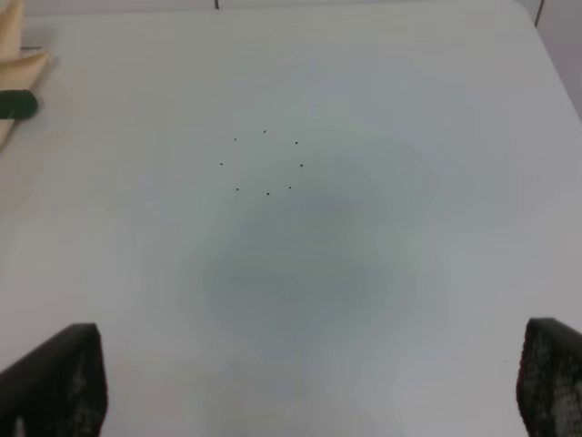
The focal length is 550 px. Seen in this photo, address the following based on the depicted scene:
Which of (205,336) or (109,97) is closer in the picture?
(205,336)

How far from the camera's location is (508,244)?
450mm

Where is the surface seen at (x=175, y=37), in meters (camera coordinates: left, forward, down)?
(0.142, 0.671, -0.218)

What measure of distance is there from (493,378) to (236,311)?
0.610 ft

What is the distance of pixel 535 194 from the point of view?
1.590ft

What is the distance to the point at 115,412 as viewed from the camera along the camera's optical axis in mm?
371

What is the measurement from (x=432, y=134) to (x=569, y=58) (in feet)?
1.06

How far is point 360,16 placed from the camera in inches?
27.20

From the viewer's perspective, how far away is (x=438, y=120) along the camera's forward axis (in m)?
0.55

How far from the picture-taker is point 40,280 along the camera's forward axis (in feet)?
1.45

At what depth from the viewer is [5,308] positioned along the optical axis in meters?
0.43

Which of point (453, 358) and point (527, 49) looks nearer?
point (453, 358)

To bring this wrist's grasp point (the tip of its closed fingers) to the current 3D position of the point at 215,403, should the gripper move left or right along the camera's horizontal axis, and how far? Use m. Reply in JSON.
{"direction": "left", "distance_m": 0.055}

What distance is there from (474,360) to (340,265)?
12.0cm

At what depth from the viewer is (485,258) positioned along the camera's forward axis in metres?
0.44

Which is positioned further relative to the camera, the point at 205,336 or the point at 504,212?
the point at 504,212

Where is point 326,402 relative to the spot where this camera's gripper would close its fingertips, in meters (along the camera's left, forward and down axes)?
(-0.019, 0.250, 0.092)

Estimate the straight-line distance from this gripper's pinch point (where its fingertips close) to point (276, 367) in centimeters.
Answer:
27.8

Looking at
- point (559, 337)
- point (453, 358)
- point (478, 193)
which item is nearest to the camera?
point (559, 337)

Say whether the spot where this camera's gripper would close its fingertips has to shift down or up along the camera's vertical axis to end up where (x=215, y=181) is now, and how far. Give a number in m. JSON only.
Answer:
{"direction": "up", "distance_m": 0.064}

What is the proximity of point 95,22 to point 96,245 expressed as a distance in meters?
0.36

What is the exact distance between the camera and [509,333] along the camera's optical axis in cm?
39.8

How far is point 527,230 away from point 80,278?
14.32 inches

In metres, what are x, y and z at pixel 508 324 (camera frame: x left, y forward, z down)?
(-0.156, 0.403, 0.076)

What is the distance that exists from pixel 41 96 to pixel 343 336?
0.42 meters

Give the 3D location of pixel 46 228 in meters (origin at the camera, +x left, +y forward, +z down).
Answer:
(0.211, 0.479, 0.008)

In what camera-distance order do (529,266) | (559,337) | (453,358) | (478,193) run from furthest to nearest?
(478,193) → (529,266) → (453,358) → (559,337)
